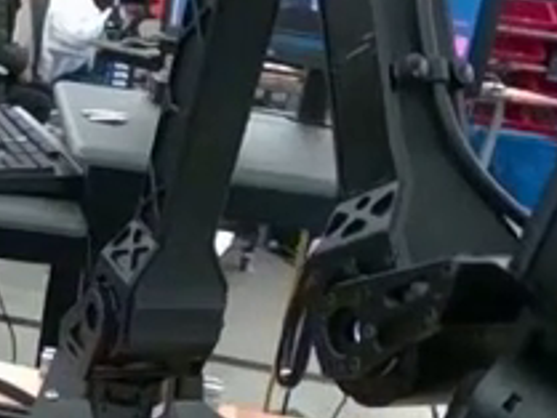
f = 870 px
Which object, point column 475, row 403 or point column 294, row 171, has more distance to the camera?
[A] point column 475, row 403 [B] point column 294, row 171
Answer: [B] point column 294, row 171
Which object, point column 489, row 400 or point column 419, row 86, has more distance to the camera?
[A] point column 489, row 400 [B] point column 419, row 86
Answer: [B] point column 419, row 86
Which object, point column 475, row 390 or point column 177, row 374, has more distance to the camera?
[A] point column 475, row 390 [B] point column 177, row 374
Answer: [B] point column 177, row 374
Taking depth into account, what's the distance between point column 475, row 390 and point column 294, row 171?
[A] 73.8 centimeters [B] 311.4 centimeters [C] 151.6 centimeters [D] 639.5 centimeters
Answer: [A] 73.8 centimeters
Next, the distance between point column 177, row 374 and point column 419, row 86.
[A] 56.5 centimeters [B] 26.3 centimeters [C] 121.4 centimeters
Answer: [B] 26.3 centimeters
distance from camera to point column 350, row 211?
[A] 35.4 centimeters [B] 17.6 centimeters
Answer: [A] 35.4 centimeters
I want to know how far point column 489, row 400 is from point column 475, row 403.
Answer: 0.4 centimeters
